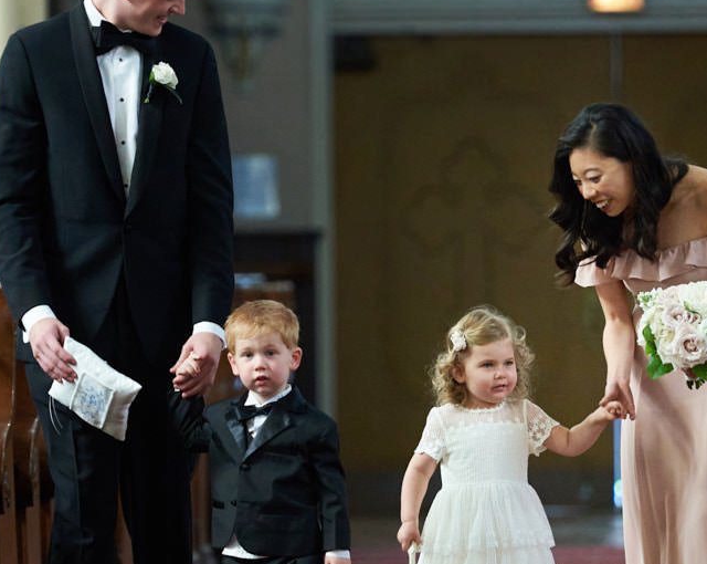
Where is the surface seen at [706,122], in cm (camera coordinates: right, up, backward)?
(232, 105, -2838)

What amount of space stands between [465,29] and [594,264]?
1748 centimetres

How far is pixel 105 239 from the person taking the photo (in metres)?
9.14

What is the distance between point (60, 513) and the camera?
9277 mm

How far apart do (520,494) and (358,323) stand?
18.6 m

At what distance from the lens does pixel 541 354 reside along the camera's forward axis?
93.2ft

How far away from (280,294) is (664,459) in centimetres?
1276

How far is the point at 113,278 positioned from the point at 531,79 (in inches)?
771

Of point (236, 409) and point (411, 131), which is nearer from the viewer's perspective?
point (236, 409)

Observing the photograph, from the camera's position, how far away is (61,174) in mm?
9157

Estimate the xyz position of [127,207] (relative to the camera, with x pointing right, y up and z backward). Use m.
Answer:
(-0.48, 0.16, -9.16)

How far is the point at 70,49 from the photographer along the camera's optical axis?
9.20 metres

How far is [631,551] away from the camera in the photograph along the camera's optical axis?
407 inches

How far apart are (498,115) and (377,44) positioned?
0.97 meters

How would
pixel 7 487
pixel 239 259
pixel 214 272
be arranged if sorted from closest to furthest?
pixel 214 272 < pixel 7 487 < pixel 239 259

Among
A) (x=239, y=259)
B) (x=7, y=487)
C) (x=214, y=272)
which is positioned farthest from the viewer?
(x=239, y=259)

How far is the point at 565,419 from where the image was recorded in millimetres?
29041

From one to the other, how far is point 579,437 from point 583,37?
18619mm

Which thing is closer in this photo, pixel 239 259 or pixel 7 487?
pixel 7 487

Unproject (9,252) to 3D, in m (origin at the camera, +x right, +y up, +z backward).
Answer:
(-0.72, 0.06, -9.02)

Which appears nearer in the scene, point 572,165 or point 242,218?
point 572,165

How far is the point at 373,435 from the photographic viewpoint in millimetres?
28579

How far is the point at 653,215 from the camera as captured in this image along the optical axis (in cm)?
1015
